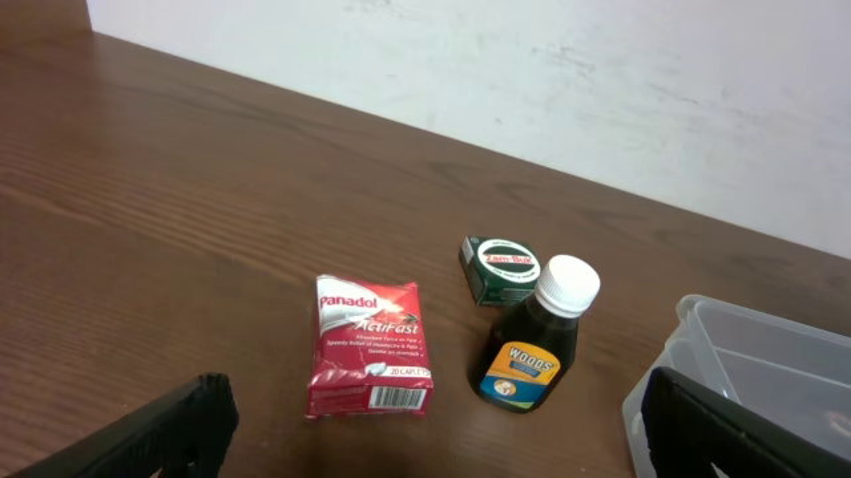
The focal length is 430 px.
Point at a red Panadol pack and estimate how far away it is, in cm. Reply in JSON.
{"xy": [370, 379], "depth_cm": 23.8}
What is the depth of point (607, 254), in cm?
47.1
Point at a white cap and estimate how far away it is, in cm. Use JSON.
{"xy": [568, 280], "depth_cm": 22.4}
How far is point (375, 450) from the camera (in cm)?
24.1
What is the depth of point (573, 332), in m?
0.241
